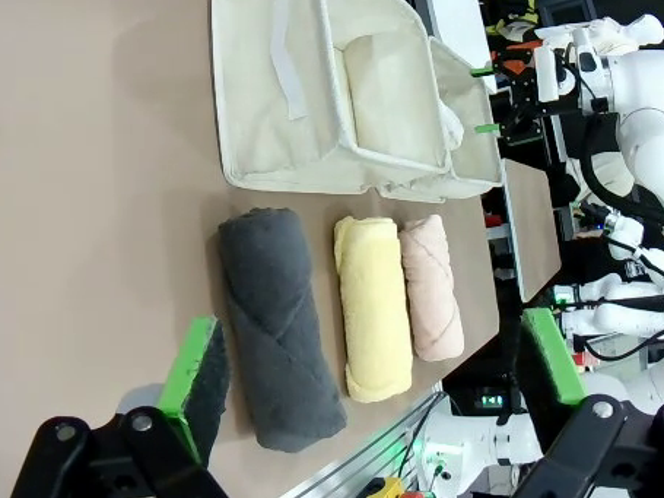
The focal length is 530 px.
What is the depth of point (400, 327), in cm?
59.6
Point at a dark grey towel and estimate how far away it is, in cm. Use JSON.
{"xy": [294, 397], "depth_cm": 40.8}
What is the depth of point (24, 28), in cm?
31.2
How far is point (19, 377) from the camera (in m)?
0.27
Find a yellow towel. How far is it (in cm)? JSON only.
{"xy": [368, 254], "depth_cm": 59.4}
